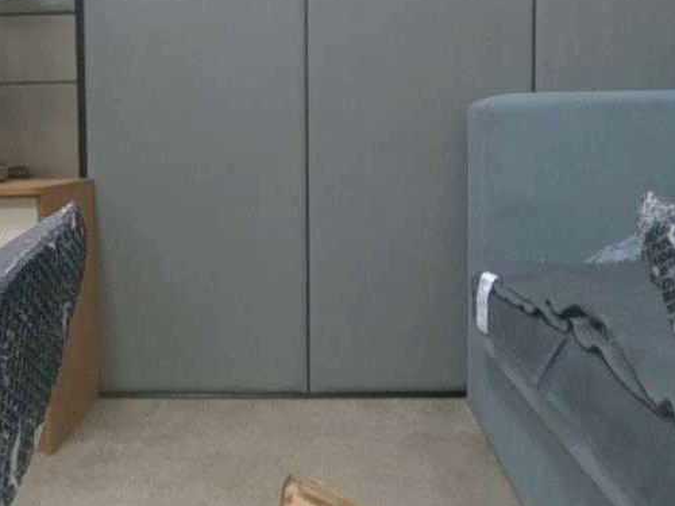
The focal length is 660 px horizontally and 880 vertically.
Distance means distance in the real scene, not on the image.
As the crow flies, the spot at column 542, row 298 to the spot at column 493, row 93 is 2.0 ft.
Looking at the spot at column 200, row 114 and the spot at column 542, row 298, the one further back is the spot at column 200, row 114.
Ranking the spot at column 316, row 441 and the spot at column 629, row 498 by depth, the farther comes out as the spot at column 316, row 441.
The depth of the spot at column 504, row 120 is 4.3 ft.
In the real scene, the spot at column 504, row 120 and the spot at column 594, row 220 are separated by 0.7 ft, point to point.
